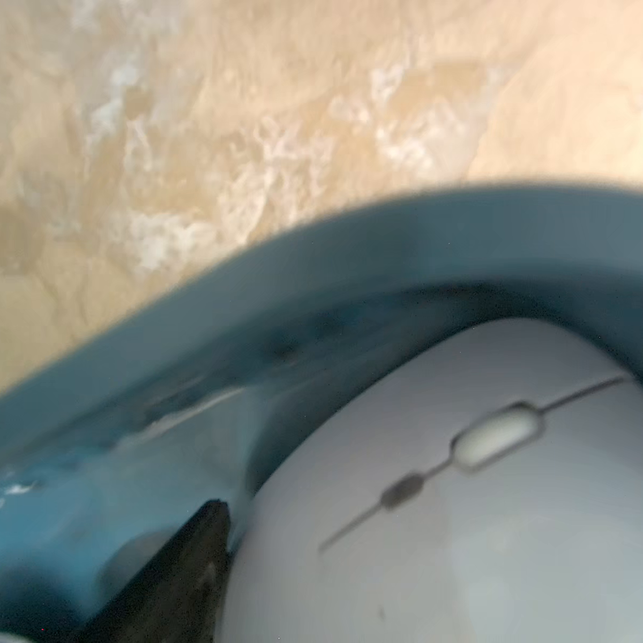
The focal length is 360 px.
The pale mouse at (493, 501) lies to the gripper's right.
From the hand camera's perspective, the pale mouse at (493, 501) is offset from the gripper centerline by 3.6 cm up.
